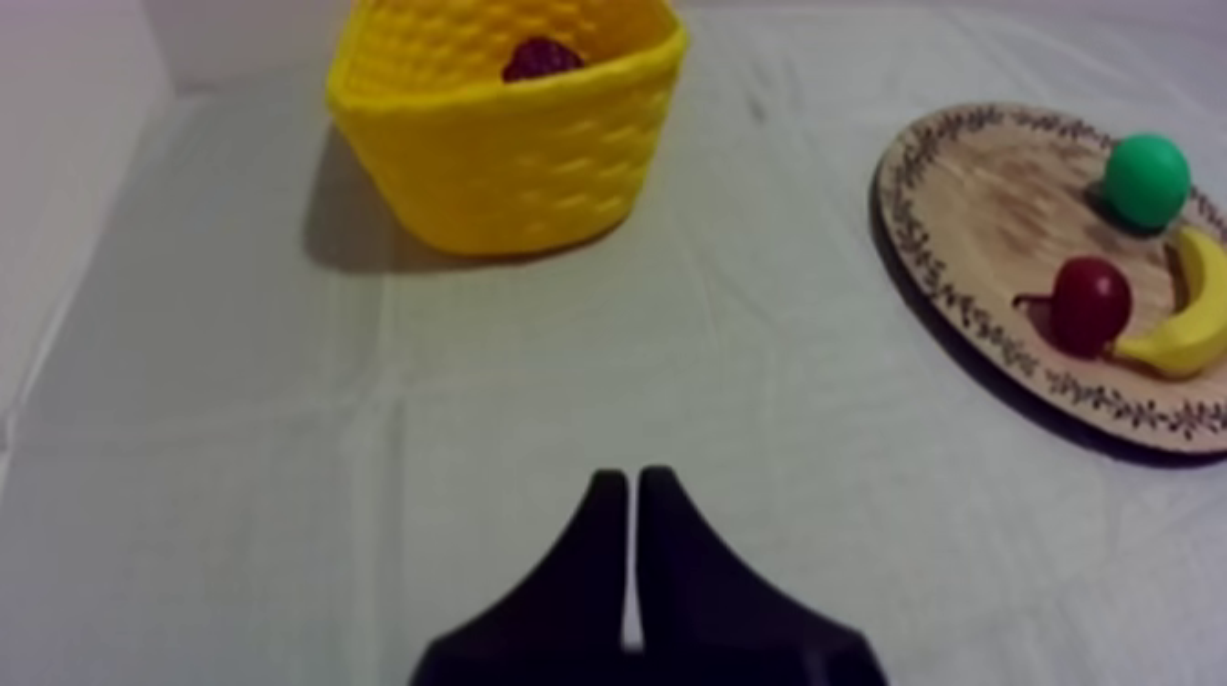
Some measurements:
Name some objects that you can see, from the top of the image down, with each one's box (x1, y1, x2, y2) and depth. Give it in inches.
1. yellow basket: [327, 0, 687, 255], 13.1 in
2. round wooden plate: [875, 104, 1227, 454], 16.3 in
3. green ball: [1103, 133, 1192, 235], 14.4 in
4. yellow toy banana: [1112, 228, 1227, 378], 11.7 in
5. dark red toy cherry: [1015, 257, 1132, 358], 12.2 in

